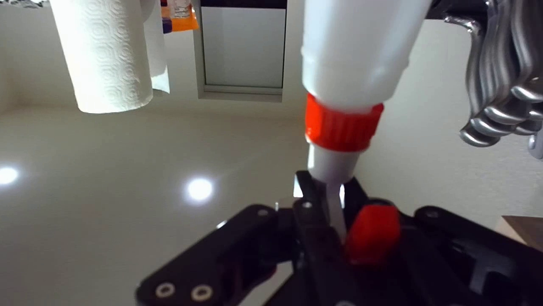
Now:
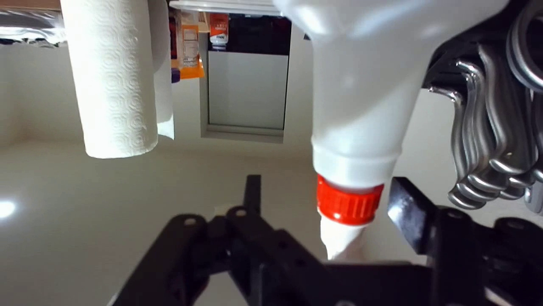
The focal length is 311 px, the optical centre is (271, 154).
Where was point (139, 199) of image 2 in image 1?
[141, 162]
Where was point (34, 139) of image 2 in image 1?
[29, 105]
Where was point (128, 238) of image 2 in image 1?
[133, 200]
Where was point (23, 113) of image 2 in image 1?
[15, 79]
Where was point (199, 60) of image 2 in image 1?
[192, 10]
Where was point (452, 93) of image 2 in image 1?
[469, 23]
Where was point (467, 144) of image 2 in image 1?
[485, 76]
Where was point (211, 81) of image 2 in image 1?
[206, 39]
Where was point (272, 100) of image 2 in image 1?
[269, 57]
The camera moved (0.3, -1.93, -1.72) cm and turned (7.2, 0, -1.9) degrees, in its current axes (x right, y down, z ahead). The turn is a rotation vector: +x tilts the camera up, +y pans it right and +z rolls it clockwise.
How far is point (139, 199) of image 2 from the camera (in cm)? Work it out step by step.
Same point in image 1: (141, 162)
Lens distortion: small
With the camera's turn undone = (141, 162) rotated by (-7.2, 0, 1.9) degrees = (139, 197)
Shift in y = 197 - 199 = -2 px, too small to triangulate
Estimated depth ≈ 363.7 cm
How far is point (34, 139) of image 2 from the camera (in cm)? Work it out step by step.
Same point in image 1: (29, 105)
Lens distortion: small
With the camera's turn undone = (29, 105) rotated by (-7.2, 0, 1.9) degrees = (33, 137)
Shift in y = 137 - 139 = -2 px, too small to triangulate
Estimated depth ≈ 430.1 cm
